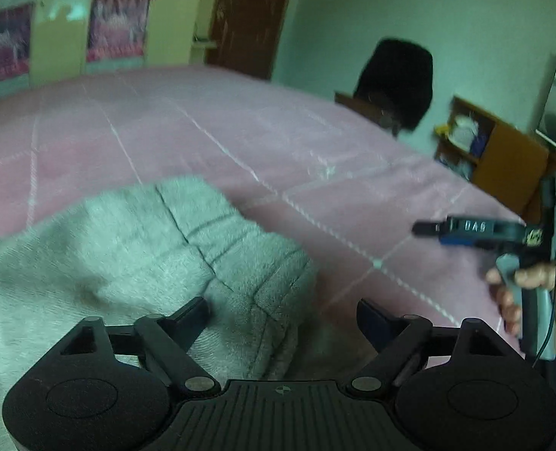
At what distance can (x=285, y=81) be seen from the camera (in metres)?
2.688

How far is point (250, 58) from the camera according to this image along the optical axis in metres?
2.454

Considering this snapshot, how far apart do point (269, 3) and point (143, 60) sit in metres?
1.526

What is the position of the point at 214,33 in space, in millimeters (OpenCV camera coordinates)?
(-564, -1692, 2038)

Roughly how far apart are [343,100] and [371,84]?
1.114 ft

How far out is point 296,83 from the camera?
2616 millimetres

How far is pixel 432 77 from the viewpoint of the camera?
168.7cm

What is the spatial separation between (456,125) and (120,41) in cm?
233.2

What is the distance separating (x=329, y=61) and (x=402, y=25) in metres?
0.788

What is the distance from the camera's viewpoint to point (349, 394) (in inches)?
2.32

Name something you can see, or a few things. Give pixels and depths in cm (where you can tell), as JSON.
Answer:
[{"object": "grey pants", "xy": [138, 259]}, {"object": "pink bedspread", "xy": [245, 130], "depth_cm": 58.8}]

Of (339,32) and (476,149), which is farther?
(339,32)

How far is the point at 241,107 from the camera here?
0.717 metres

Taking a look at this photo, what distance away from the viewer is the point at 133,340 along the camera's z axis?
85 mm

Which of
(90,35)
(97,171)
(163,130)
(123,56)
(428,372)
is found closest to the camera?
(428,372)

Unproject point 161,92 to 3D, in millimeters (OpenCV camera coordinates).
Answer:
(-348, -393, 727)

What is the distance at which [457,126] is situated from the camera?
166.4 centimetres

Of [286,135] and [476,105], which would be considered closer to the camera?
[286,135]
